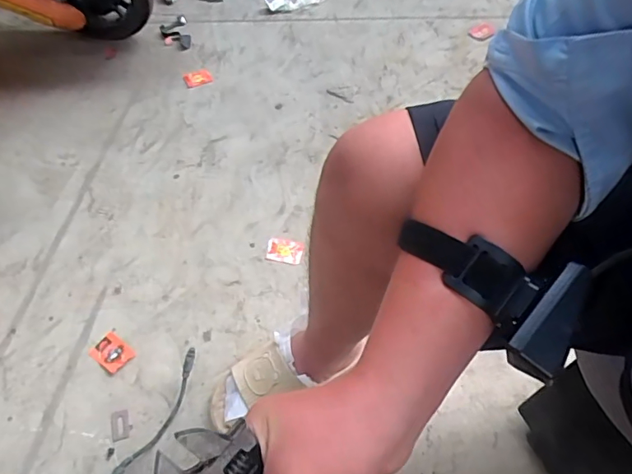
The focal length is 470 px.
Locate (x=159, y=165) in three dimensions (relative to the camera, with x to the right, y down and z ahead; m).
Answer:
(-0.353, -0.160, 1.057)

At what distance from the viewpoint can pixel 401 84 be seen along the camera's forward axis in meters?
1.233

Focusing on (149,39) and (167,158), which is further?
(149,39)

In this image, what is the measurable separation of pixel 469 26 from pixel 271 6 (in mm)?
584

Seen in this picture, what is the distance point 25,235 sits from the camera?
93.4 cm

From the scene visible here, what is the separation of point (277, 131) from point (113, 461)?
74.8 cm

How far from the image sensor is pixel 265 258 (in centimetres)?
93.5

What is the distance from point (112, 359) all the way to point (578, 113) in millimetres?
797

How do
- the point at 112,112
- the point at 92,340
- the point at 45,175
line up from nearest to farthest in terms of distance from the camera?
1. the point at 92,340
2. the point at 45,175
3. the point at 112,112

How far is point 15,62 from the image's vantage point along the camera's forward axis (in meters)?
1.210

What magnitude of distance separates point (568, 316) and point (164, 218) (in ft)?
2.772

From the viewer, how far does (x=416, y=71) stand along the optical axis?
127.0 cm

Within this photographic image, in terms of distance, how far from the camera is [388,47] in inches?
52.30

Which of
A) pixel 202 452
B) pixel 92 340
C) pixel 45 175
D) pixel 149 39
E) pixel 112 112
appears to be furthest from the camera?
pixel 149 39

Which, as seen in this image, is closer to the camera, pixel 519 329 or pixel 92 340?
pixel 519 329

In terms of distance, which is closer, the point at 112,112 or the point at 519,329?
the point at 519,329

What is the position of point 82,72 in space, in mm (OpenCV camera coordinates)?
(-587, -415, 1181)

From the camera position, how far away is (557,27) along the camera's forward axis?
0.838ft

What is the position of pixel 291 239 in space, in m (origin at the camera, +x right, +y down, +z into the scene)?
(-0.049, 0.004, 0.944)

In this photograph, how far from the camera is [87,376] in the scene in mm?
799

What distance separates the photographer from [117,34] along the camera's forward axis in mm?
1260

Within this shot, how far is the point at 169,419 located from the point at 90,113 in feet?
2.476

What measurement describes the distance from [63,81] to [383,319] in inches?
46.93
